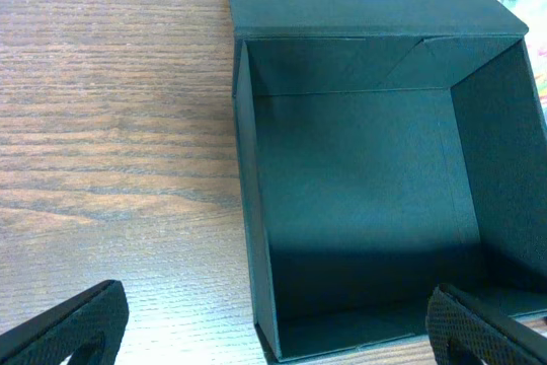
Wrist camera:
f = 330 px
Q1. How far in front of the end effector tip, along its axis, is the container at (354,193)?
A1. 165 millimeters.

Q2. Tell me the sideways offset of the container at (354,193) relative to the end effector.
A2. 64 millimeters to the right.

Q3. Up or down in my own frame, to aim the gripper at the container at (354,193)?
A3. Down.

